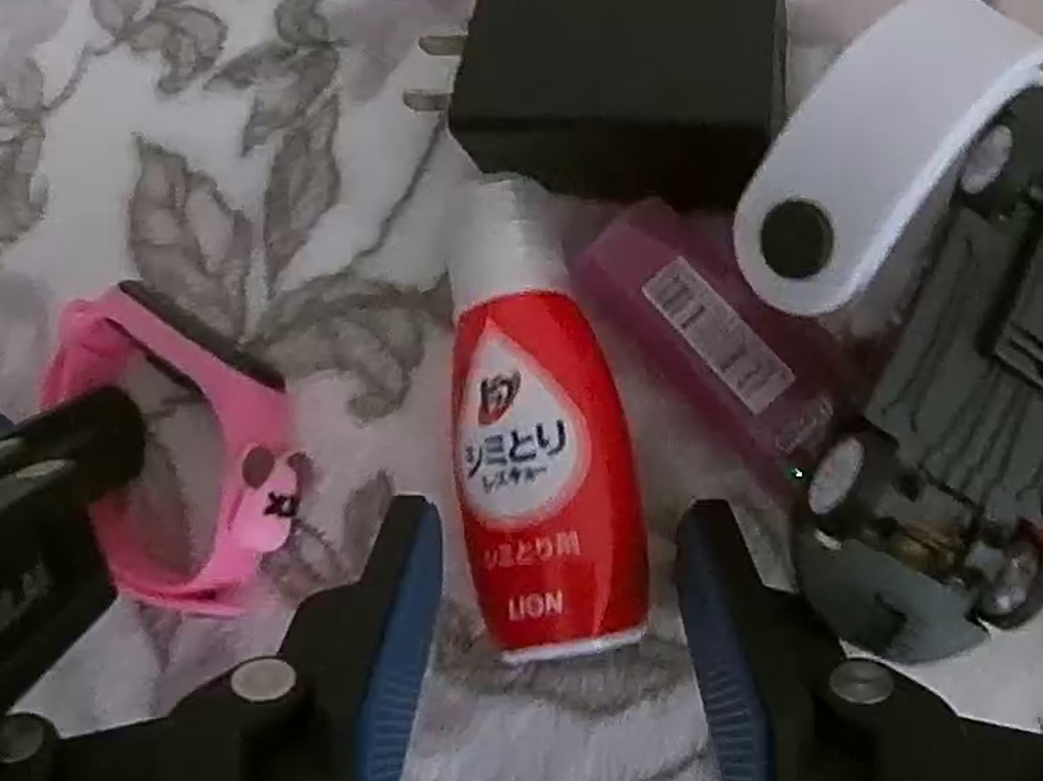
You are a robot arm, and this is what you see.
Should a gripper that must stay clear of the red bottle located at (542, 443) avoid moving left from the black toy car, as seen by the camera?
=> yes
Camera's view: is rightward or leftward the way to push the black toy car so it ends up touching the red bottle located at (542, 443)?
=> leftward
